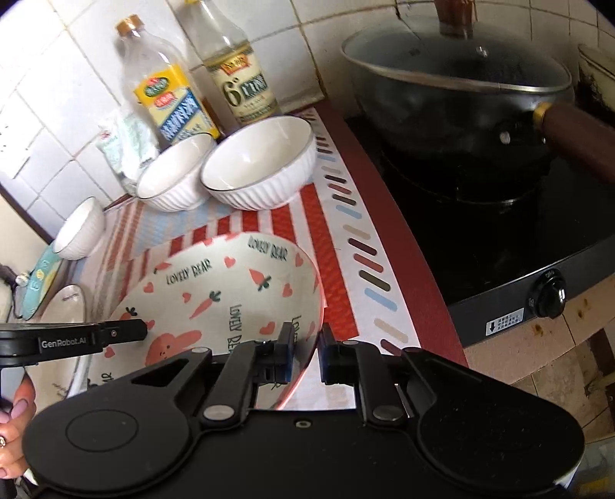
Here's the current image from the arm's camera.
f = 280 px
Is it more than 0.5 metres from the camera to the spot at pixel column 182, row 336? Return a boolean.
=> False
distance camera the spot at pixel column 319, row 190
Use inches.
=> Approx. 11.2 inches
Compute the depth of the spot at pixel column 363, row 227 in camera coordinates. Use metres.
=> Approx. 0.242 metres
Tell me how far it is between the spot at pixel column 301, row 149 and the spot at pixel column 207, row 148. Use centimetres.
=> Approx. 11.7 centimetres
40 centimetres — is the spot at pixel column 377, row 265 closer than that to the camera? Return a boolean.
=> True
